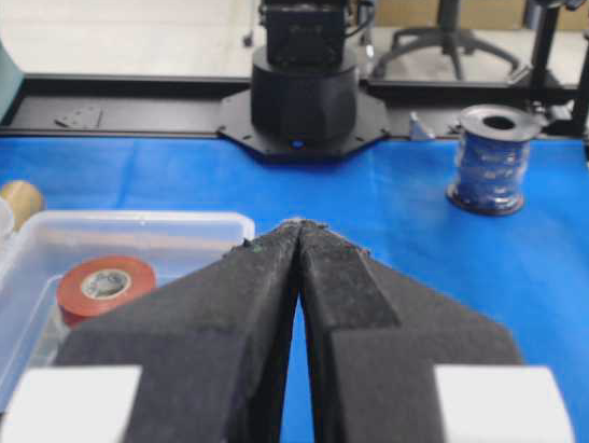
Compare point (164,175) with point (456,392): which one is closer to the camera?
point (456,392)
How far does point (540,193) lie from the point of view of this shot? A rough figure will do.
0.70 metres
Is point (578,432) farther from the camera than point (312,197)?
nope
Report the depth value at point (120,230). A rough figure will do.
0.55 metres
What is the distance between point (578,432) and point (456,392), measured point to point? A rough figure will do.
0.43 metres
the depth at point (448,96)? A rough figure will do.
0.88 metres
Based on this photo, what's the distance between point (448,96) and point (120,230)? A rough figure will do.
0.50 metres
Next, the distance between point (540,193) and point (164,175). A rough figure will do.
0.39 metres
